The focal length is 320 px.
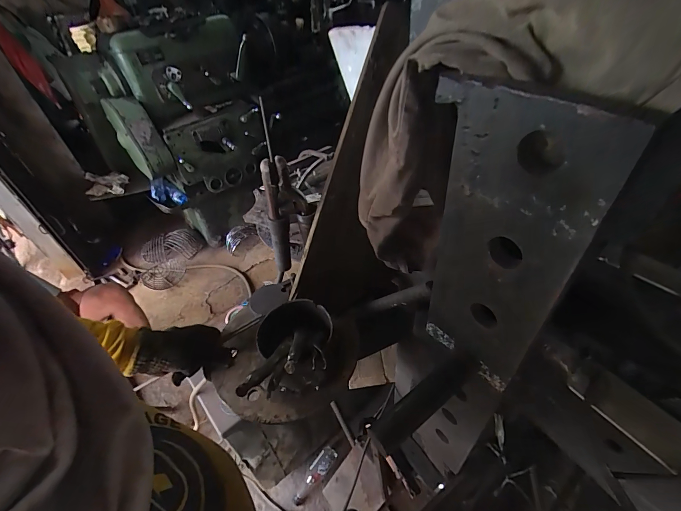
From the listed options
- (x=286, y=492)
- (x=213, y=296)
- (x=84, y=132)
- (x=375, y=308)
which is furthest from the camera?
(x=84, y=132)

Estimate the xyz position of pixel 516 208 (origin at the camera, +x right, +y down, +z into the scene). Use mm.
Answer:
(140, -38, 258)

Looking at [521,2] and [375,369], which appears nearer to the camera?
[521,2]

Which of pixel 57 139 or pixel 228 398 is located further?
pixel 57 139

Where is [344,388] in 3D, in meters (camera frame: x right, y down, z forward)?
(0.011, 0.359, 0.871)

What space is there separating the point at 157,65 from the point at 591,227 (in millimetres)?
1824

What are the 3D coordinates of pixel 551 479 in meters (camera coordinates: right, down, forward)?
(0.459, 0.486, 0.701)

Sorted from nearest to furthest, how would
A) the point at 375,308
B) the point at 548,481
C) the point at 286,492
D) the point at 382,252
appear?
the point at 382,252 < the point at 375,308 < the point at 548,481 < the point at 286,492

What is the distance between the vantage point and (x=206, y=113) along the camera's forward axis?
1628mm

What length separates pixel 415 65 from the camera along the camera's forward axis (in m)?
0.260

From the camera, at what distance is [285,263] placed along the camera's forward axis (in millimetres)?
648

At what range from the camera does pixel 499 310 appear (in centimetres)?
32.9

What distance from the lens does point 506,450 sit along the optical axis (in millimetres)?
774

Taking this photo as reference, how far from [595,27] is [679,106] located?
6.8cm

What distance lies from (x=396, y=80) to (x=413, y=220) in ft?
0.581

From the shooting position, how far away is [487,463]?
0.744 m

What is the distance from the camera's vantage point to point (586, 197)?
213 millimetres

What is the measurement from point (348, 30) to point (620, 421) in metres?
1.077

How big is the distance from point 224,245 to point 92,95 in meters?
0.990

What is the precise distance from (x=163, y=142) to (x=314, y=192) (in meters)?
1.135

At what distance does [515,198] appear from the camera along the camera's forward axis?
253 millimetres

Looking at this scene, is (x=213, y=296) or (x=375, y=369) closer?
(x=375, y=369)

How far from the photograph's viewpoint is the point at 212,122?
1.675 meters
